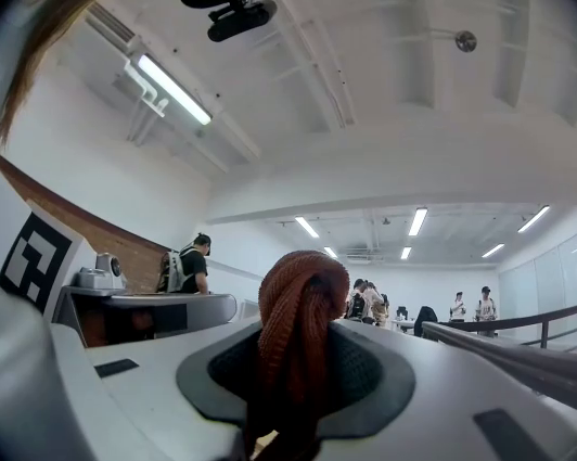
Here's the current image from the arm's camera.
1. I need to know which is nearer the camera, point <155, 221> or point <321, 225>.
Point <155, 221>.
2. For this image, determine the depth of point <342, 114>.
2.06 m.
3. Point <310, 158> closer than 1.2 m to the lens?
No.
4. Ranking point <157, 214> and point <271, 116> by distance from the camera, which comes out farther?
Point <157, 214>.
5. the depth at point <274, 161>?
2.78 m.
